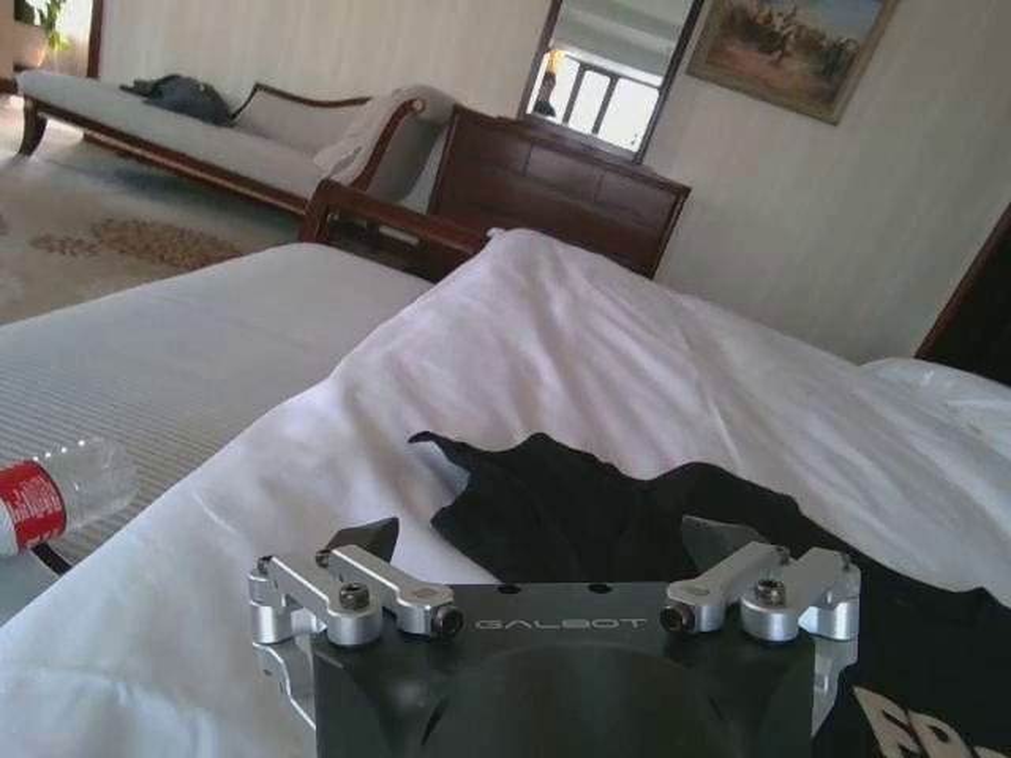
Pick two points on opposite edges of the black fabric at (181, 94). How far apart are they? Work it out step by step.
Real size ≈ 48.2 cm
Edge pixels: (135, 80), (227, 109)
Apparent size = sqrt((227 - 135)^2 + (109 - 80)^2) = 96 px
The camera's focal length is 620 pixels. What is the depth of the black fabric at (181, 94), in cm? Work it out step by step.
Depth = focal length * real size / apparent size = 620 * 48.2 / 96 = 311.3 cm
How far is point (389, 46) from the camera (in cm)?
327.3
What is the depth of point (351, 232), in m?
3.404
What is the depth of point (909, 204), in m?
3.199
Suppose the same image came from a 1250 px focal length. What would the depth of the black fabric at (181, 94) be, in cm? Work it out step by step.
Depth = focal length * real size / apparent size = 1250 * 48.2 / 96 = 627.6 cm
